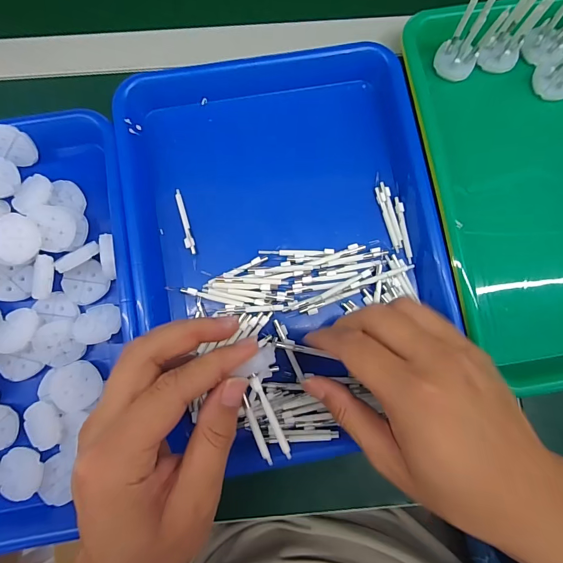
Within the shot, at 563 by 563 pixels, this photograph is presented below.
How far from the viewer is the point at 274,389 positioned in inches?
11.36

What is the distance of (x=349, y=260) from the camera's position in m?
0.301

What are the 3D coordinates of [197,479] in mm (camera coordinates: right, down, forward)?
(-44, 104, 187)

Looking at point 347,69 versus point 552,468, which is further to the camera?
point 347,69

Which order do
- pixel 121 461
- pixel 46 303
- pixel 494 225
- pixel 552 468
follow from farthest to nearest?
1. pixel 494 225
2. pixel 46 303
3. pixel 552 468
4. pixel 121 461

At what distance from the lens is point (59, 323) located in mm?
287

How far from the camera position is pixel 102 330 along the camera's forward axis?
27.9 cm

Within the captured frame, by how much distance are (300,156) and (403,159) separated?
0.091m

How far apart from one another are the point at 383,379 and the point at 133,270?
0.203 metres

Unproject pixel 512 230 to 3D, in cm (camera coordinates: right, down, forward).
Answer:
(31.1, -6.8, 47.8)

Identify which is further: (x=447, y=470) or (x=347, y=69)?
(x=347, y=69)

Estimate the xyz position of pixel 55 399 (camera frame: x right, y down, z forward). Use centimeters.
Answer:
(-17.6, 9.2, 27.6)

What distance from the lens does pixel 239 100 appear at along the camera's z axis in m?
0.333

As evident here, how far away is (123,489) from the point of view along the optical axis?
0.164m

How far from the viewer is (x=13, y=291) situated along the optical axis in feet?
0.957

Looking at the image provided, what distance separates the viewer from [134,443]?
169 mm

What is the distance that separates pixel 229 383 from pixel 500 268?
0.461 m

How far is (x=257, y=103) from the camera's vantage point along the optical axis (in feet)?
1.094

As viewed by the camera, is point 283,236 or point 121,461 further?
point 283,236

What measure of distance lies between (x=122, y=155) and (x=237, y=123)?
107 millimetres

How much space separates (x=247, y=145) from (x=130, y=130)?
0.330ft

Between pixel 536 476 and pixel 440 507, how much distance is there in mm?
50

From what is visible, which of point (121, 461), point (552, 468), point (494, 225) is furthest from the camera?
point (494, 225)
